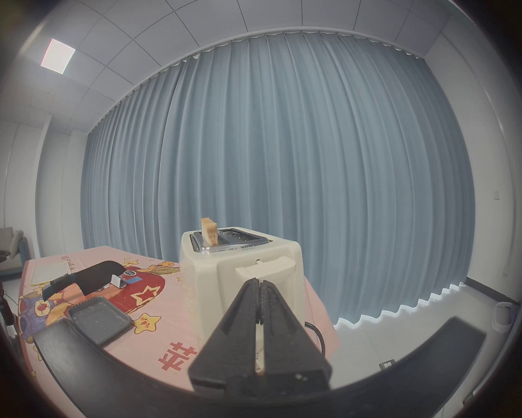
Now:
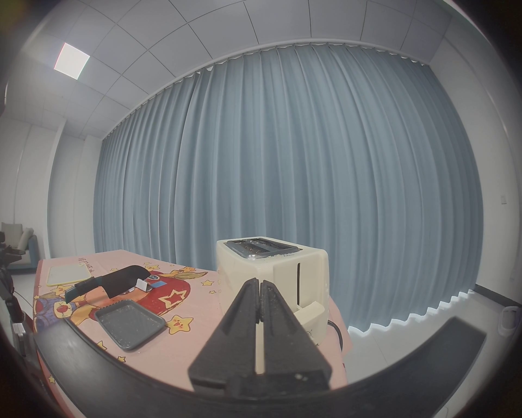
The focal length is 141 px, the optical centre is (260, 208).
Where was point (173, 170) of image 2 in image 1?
[156, 161]
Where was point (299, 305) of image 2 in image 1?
hidden
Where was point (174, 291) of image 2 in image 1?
[147, 288]
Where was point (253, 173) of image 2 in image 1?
[237, 162]
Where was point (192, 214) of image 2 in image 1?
[176, 207]
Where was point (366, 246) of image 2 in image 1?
[356, 237]
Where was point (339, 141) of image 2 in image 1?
[327, 128]
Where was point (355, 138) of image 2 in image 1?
[344, 125]
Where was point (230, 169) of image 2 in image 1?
[214, 159]
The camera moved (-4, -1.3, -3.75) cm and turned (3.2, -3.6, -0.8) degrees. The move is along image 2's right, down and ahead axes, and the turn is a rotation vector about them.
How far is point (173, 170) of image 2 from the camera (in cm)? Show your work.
In image 1: (156, 161)
Lens distortion: too large to triangulate
Estimated depth: about 118.0 cm
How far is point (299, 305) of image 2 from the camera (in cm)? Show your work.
In image 1: hidden, so can't triangulate
Estimated depth: about 15.4 cm
